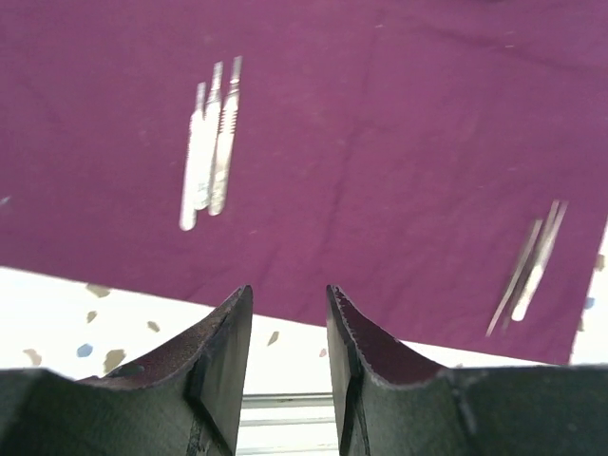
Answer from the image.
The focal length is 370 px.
fingertips to the thin silver instrument at [231, 104] along approach axis (cm) = 21.3
the thin silver instrument at [231, 104] left/right of gripper = left
